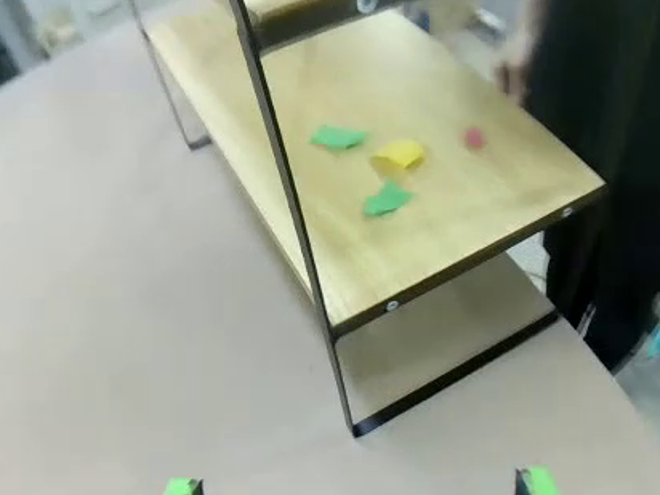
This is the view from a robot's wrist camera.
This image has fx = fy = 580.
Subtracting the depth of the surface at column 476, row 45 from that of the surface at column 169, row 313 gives -66.2 inches.
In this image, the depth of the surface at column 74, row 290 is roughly 21.9 inches.
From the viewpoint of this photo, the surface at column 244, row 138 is 16.1 inches away.
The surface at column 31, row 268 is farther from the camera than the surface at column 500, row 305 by 4.1 inches.
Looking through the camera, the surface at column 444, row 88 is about 16.5 inches away.
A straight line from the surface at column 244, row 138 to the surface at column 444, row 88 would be 6.0 inches long.
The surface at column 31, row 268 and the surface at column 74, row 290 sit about 3.1 inches from each other.
